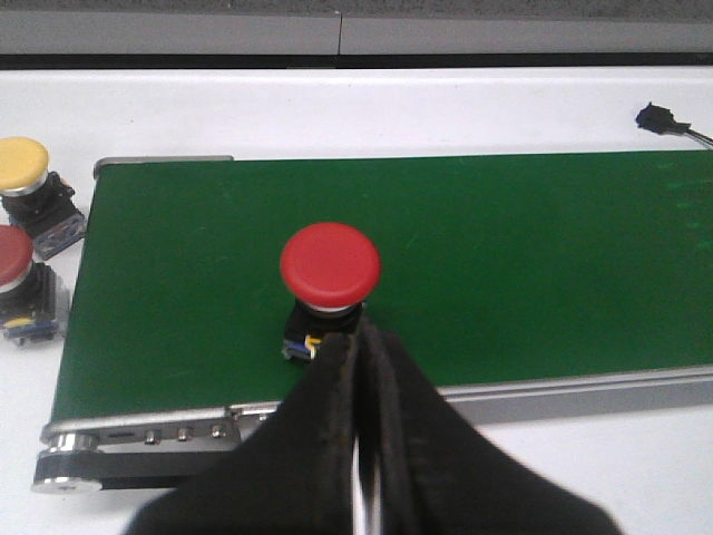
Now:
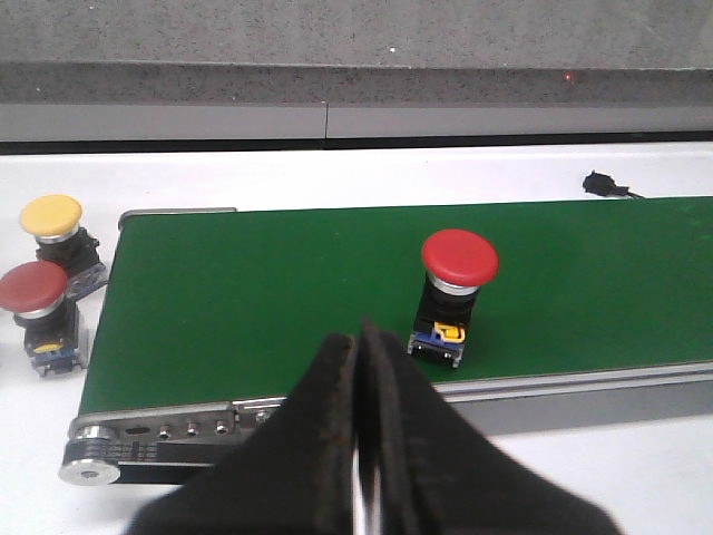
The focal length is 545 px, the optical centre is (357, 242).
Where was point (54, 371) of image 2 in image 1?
[31, 341]
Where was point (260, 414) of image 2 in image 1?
[260, 418]
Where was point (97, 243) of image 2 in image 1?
[72, 192]
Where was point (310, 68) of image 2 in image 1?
out of view
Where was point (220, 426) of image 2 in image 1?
[216, 432]
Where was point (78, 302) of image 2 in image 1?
[55, 259]
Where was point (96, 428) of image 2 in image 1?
[72, 436]
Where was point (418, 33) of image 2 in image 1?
out of view
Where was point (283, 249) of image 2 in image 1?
[289, 210]
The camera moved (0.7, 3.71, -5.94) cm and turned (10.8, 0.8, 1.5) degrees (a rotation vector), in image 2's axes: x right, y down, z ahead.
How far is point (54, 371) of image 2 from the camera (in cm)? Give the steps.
Same point in image 1: (31, 341)
Lens distortion: small
With the camera's turn undone = (31, 341) rotated by (-10.8, -0.8, -1.5) degrees = (6, 463)
Parallax in y = 463 - 371 = 92 px
Pixels from centre = 463 - 242 = 221 px
Depth = (focal length · move down - pixels from centre · move ahead) / parallax = (545 · 3.71 - 221 · (-5.94)) / 92 = (2021.95 - (-1312.74)) / 92 = 3334.69 / 92 = 36.2 cm
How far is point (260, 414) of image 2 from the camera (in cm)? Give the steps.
Same point in image 1: (260, 418)
Lens distortion: small
With the camera's turn undone = (260, 418) rotated by (-10.8, -0.8, -1.5) degrees = (250, 544)
Parallax in y = 544 - 414 = 130 px
Pixels from centre = 544 - 242 = 302 px
Depth = (focal length · move down - pixels from centre · move ahead) / parallax = (545 · 3.71 - 302 · (-5.94)) / 130 = (2021.95 - (-1793.88)) / 130 = 3815.83 / 130 = 29.4 cm
